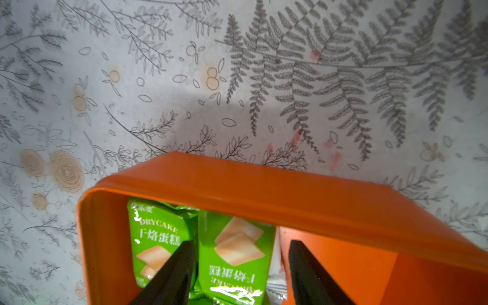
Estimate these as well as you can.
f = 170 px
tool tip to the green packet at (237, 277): 23 millimetres
